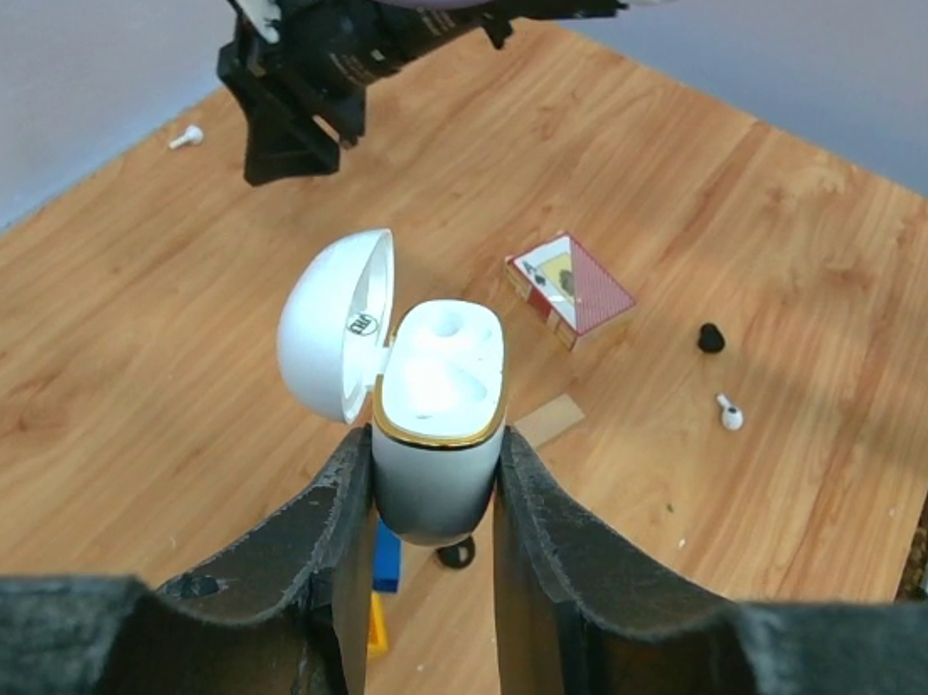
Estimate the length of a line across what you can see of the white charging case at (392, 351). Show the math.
Actual size: about 5.1 cm
Edge pixels: (320, 252), (490, 488)
Size in the image = sqrt((490 - 320)^2 + (488 - 252)^2) = 291 px
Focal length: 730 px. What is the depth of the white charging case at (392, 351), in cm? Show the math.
Depth = focal length * actual size / size in the image = 730 * 5.1 / 291 = 12.8 cm
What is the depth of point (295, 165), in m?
0.48
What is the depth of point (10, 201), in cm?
59.7
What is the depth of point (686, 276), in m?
0.63
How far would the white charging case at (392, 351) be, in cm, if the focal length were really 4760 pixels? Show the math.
Depth = focal length * actual size / size in the image = 4760 * 5.1 / 291 = 83.4 cm
